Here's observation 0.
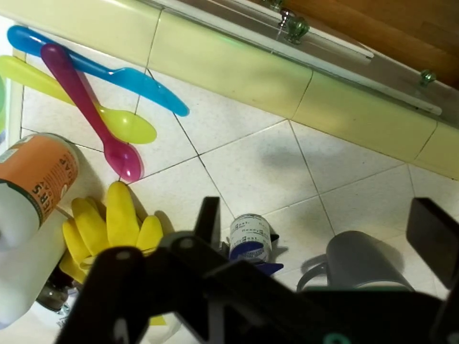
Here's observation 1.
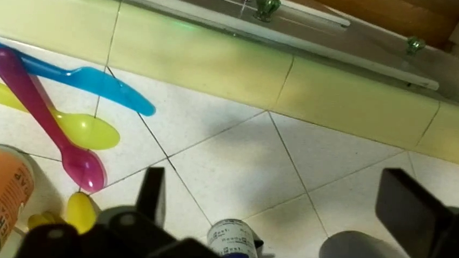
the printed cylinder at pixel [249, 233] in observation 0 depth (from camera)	408 mm
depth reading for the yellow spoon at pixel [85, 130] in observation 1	362 mm
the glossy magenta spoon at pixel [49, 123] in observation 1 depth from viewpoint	344 mm
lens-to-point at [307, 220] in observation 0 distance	445 mm
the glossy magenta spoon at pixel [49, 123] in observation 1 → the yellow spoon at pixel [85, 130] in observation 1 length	32 mm
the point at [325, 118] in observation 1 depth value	385 mm
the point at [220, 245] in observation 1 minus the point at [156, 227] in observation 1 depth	291 mm
